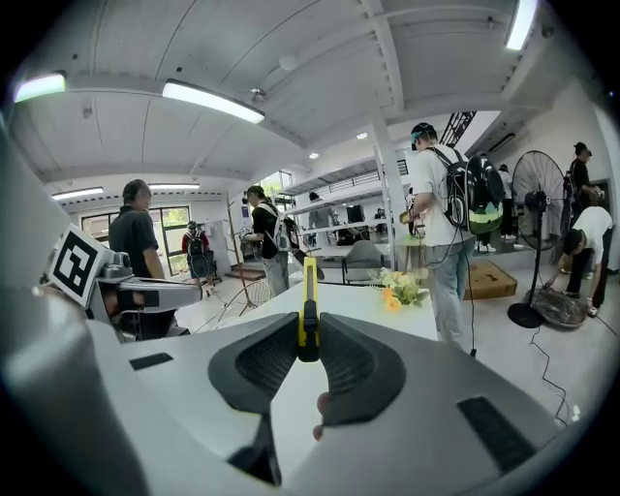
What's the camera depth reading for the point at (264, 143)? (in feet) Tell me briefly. Around 8.3ft.
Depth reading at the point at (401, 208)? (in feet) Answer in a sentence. Its depth is about 6.4ft.
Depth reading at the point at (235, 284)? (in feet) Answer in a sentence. I'd estimate 11.5ft.
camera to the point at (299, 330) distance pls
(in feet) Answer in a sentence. It's roughly 0.3ft from the lens.
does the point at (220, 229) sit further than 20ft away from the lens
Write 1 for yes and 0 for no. 0
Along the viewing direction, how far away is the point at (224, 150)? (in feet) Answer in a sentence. It's roughly 7.8ft from the lens.
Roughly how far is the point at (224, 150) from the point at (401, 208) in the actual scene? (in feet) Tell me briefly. Close to 11.1ft.
